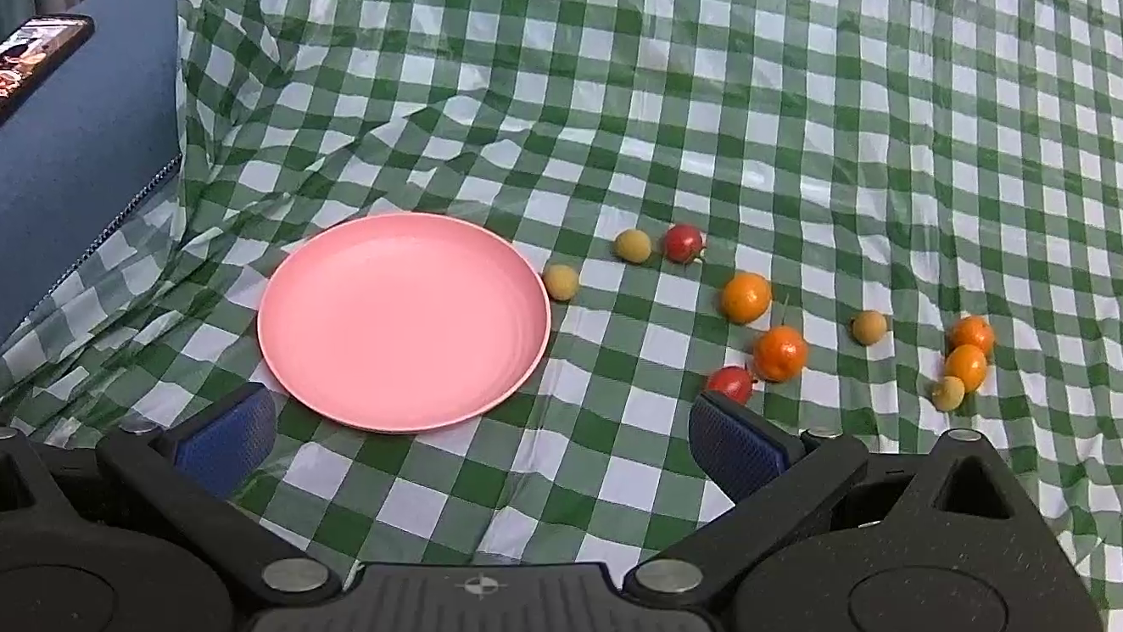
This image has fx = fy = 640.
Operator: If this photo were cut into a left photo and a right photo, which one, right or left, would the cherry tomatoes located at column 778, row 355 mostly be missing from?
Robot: left
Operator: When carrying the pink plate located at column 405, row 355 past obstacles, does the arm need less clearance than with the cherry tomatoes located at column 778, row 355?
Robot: no
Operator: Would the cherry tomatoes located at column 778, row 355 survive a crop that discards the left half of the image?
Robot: yes
